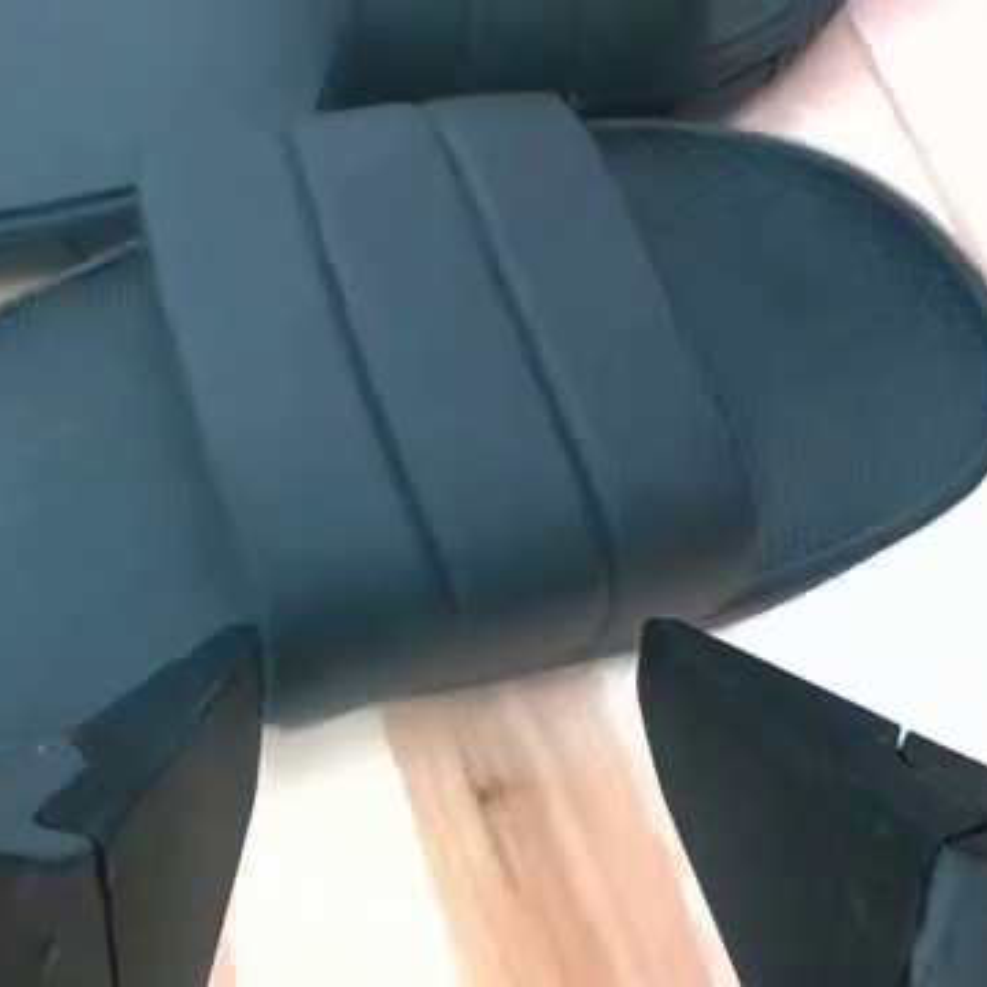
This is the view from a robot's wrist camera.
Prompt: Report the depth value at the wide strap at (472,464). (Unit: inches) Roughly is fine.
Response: Depth: 4 in.

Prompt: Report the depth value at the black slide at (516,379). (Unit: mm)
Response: The depth is 113 mm.

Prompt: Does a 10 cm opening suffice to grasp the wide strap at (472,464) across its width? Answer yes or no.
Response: yes

